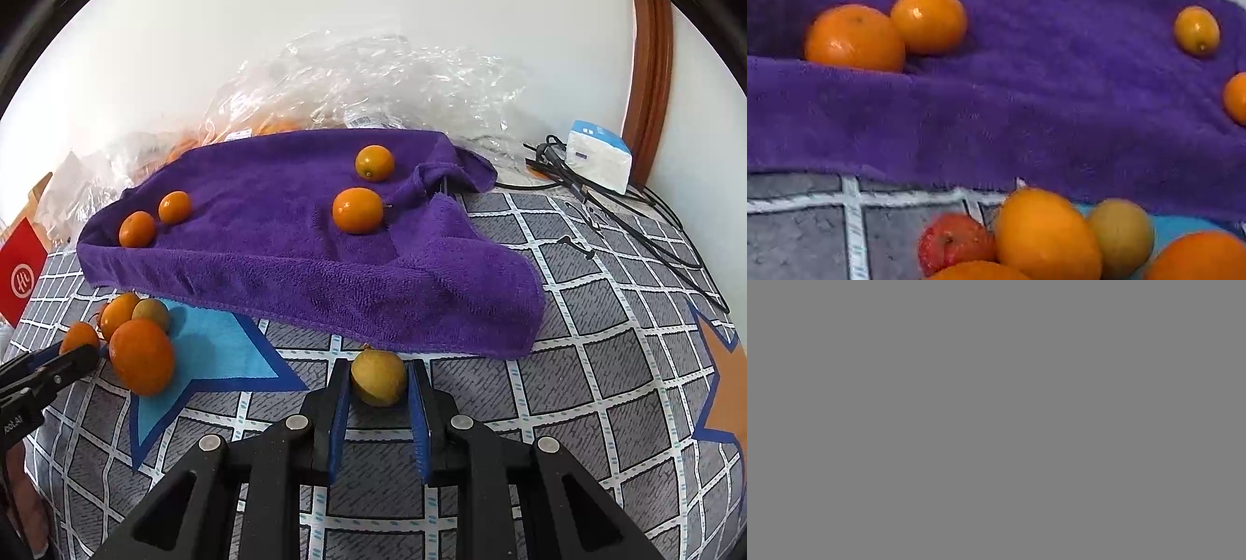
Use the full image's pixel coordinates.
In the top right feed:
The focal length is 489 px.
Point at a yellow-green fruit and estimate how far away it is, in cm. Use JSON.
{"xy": [1120, 240], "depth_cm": 15.0}
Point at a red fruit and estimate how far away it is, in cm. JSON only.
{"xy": [953, 240], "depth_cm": 13.9}
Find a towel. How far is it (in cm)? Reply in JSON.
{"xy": [1022, 104], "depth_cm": 15.8}
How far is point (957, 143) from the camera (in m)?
0.162
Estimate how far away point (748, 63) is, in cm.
14.1
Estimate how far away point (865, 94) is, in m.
0.151
